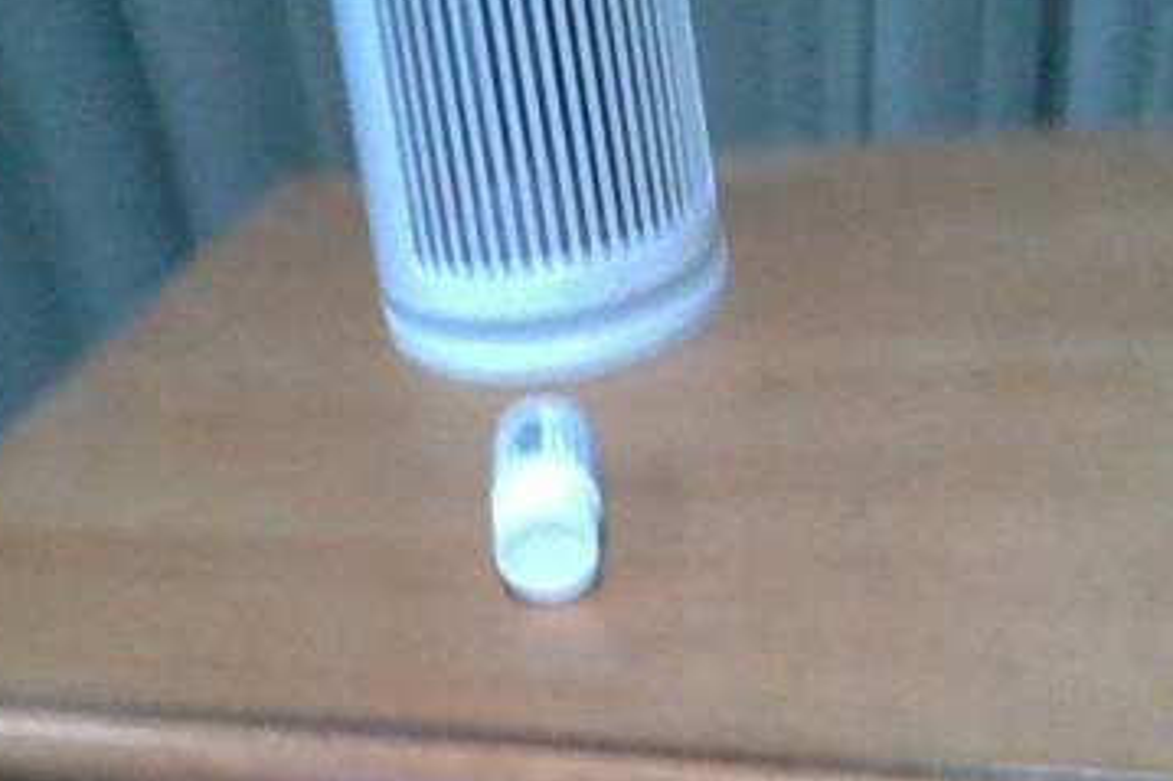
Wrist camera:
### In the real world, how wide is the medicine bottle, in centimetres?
2.8 cm

